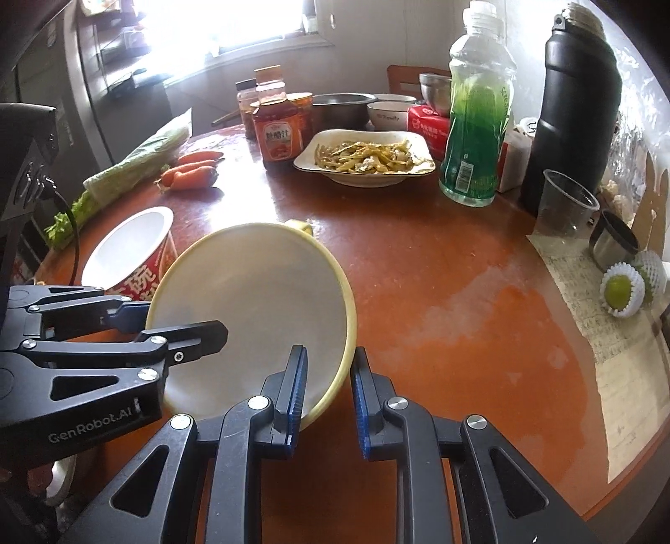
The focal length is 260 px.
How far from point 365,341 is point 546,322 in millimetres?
149

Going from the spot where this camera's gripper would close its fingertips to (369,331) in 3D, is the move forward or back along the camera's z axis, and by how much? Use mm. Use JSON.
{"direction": "forward", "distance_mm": 36}

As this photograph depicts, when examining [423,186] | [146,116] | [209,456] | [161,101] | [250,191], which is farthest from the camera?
[161,101]

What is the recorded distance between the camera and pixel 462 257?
7.88 inches

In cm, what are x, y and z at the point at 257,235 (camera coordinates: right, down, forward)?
(-4.0, -2.8, 13.6)

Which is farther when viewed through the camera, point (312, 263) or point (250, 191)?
point (250, 191)

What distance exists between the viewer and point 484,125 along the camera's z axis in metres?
0.177

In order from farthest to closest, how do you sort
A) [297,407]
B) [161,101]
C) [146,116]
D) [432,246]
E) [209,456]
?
[161,101]
[146,116]
[432,246]
[297,407]
[209,456]

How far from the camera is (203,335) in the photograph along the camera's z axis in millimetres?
120

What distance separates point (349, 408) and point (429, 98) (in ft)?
1.272

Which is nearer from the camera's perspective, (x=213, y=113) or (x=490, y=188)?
(x=490, y=188)

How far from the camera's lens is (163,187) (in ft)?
1.109

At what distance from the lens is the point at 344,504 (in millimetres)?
98

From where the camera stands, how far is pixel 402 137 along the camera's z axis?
324 millimetres

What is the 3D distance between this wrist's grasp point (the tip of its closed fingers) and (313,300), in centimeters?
3.1

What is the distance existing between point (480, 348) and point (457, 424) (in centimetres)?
9.9

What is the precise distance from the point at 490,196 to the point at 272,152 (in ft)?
0.895

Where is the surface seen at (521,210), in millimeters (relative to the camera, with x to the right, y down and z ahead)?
(234, -93, 243)

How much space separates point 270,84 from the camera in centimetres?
24.2

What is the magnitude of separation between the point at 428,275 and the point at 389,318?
2.03 inches

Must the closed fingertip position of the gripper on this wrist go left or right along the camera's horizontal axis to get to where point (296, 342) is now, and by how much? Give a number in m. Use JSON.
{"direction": "left", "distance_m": 0.020}

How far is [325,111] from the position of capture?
385 millimetres

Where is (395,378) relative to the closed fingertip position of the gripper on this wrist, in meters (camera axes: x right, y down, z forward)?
(0.038, 0.018, 0.014)

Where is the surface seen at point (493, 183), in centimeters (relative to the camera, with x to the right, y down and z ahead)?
(17.5, -11.1, 22.1)

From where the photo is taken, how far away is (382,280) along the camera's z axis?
192 mm

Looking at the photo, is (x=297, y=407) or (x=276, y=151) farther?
(x=276, y=151)

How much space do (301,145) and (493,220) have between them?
259 mm
